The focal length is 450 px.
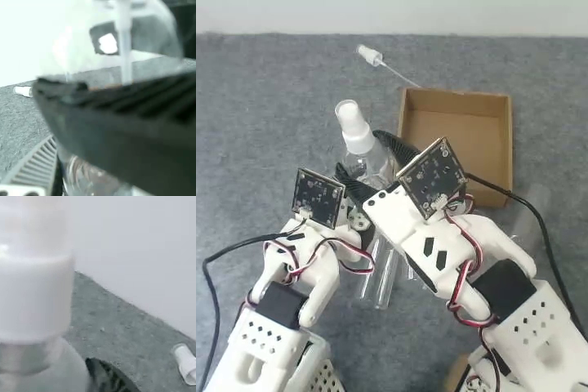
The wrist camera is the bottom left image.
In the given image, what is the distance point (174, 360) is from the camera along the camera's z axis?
0.53 metres

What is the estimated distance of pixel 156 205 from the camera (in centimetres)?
51.8

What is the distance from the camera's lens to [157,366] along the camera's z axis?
1.709ft

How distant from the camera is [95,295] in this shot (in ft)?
1.94

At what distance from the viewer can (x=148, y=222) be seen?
533mm

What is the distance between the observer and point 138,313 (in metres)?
0.58

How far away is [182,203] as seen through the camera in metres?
0.50

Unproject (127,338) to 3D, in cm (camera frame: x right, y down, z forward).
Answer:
(3.4, 5.2, 54.4)

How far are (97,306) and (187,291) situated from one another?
0.359 ft

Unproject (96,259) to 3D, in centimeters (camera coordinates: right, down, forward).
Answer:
(-0.2, -4.5, 59.8)

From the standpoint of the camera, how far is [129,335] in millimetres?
549

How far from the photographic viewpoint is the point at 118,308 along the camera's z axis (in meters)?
0.58

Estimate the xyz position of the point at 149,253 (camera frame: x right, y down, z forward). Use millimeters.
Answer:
(60, -48, 550)
